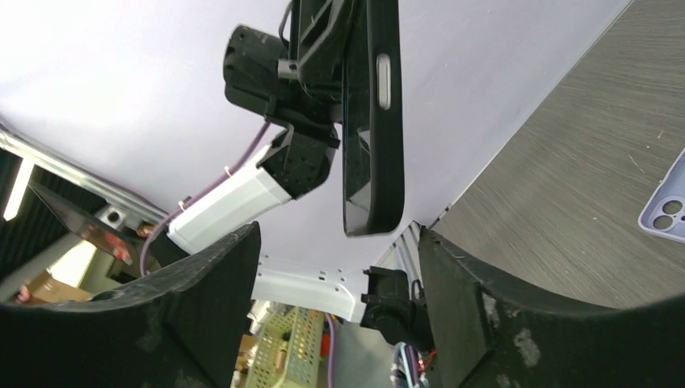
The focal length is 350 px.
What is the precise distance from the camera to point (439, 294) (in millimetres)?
116

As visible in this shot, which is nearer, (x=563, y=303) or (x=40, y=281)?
(x=563, y=303)

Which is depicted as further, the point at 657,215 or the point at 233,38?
the point at 657,215

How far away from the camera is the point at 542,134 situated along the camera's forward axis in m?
0.586

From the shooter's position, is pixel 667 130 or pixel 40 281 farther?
pixel 40 281

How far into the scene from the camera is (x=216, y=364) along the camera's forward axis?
3.98 inches

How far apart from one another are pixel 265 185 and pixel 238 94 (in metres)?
0.097

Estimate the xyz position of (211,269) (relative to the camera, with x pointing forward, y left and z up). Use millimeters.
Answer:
(96, 37, -21)

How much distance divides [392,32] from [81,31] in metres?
0.746

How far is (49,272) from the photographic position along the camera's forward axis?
11.414 ft

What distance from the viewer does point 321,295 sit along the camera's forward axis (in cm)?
48.1

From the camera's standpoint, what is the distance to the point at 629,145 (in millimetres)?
432

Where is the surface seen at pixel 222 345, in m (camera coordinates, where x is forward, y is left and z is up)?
(0.105, 0.037, -0.045)

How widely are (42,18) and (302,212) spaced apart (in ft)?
1.961

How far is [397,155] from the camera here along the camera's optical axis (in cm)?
12.1

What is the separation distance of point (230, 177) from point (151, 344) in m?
0.361

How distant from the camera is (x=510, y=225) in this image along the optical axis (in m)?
0.539

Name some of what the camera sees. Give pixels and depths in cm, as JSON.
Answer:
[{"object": "black phone case", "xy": [380, 120], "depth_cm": 12.2}]
